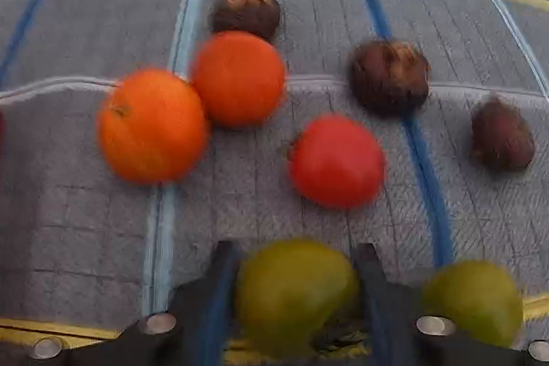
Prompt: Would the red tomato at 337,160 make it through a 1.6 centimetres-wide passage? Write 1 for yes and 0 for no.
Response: 0

